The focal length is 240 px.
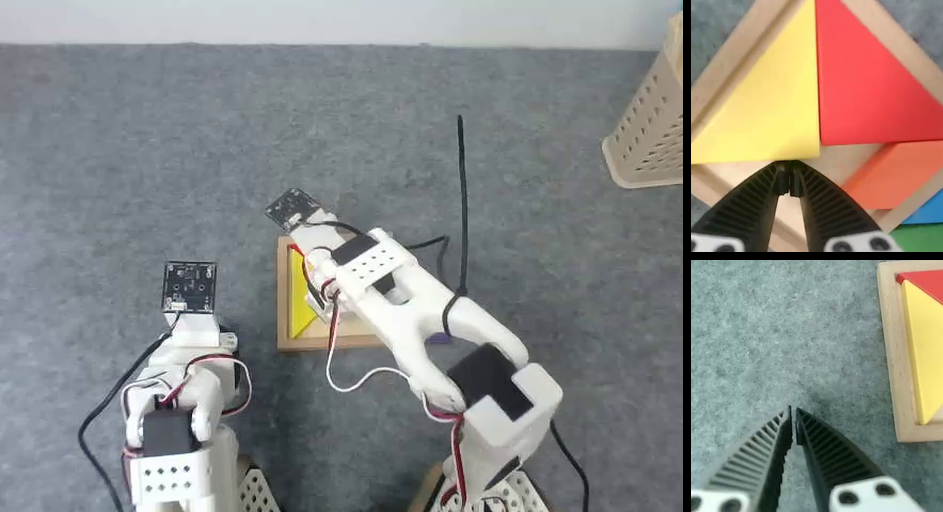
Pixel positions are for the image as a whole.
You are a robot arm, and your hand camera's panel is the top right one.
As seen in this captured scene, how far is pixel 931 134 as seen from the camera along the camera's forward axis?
0.11 m

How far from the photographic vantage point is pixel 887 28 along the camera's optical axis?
0.10m

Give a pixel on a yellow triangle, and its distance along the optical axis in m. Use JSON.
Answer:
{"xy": [766, 105], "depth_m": 0.103}

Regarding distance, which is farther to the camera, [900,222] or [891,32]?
[900,222]

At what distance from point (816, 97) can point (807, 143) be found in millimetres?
21

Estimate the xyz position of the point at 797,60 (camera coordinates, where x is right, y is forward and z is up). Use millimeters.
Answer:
(-8, 99, 28)

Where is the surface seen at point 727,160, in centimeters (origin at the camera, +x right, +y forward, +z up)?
(-4.2, 10.9, -1.6)

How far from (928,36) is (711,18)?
0.315 ft

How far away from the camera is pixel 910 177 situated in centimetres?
11.7

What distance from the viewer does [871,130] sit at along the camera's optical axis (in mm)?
108

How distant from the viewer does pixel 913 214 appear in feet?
0.41

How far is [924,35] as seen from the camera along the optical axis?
4.27 inches

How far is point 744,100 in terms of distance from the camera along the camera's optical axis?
0.336ft

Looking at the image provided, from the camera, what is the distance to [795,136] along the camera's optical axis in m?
0.11

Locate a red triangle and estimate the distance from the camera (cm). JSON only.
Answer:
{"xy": [866, 83], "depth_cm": 10.2}

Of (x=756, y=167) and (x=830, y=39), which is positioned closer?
(x=830, y=39)

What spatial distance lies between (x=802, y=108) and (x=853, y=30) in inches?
1.49
